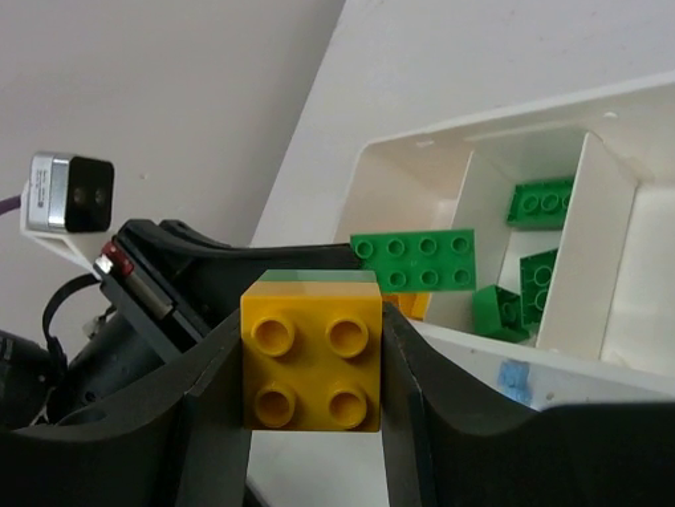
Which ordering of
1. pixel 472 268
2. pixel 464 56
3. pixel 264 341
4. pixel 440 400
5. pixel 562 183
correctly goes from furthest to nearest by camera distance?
pixel 464 56
pixel 562 183
pixel 472 268
pixel 264 341
pixel 440 400

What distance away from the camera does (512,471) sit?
0.138 ft

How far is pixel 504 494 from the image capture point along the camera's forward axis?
1.75 inches

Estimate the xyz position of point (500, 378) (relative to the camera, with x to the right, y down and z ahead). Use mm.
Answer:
(109, 83, 349)

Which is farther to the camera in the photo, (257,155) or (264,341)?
(257,155)

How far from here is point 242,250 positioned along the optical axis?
26.8 centimetres

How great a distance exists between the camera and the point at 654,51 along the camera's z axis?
34.9cm

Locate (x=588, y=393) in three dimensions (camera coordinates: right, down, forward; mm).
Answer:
(149, 83, 310)

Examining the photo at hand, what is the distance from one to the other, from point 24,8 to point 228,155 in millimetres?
322

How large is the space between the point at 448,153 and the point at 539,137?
0.261 ft

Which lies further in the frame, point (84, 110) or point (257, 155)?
point (257, 155)

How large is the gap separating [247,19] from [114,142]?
0.922 feet

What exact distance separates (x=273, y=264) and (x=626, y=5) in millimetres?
329

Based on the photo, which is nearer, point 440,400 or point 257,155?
point 440,400

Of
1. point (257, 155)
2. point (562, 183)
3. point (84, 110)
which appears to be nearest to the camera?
point (562, 183)

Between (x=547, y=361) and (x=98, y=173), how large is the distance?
24.5 cm

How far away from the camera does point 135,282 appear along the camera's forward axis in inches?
10.23

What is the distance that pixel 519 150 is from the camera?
34.0cm

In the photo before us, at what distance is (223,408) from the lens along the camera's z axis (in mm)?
98

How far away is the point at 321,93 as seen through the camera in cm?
75.7

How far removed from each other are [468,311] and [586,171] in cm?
12.1

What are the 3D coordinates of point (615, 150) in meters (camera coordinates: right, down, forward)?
(0.160, -0.059, 0.298)

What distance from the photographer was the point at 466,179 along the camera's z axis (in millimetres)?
357
